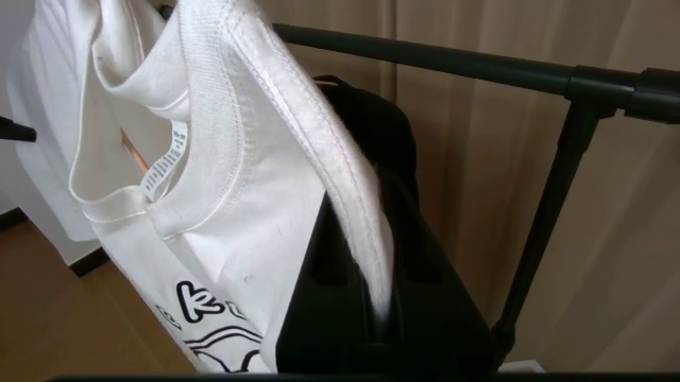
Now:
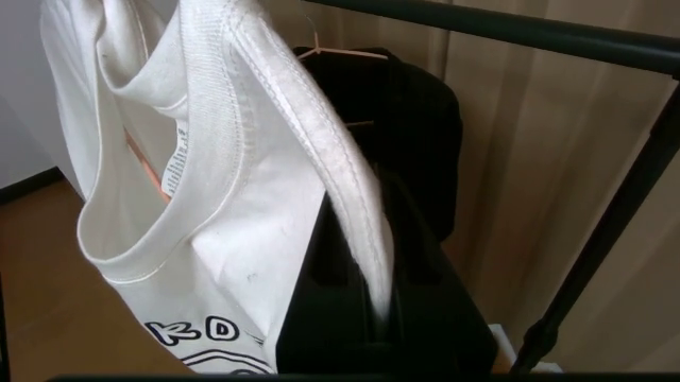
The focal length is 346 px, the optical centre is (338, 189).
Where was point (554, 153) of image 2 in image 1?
[503, 163]
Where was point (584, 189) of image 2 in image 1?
[534, 194]
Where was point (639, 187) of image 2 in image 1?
[557, 193]
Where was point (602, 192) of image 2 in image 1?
hidden
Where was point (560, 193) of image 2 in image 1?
[514, 199]
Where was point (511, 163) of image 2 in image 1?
[467, 175]
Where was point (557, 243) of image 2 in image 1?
[517, 247]
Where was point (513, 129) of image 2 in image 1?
[465, 143]
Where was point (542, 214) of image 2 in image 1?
[501, 221]
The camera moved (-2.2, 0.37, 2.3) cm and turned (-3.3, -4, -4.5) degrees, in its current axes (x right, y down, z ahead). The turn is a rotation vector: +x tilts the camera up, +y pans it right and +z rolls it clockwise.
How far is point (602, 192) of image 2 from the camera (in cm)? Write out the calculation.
Match in image 1: hidden, so can't triangulate
Depth by eye ~ 66.5 cm
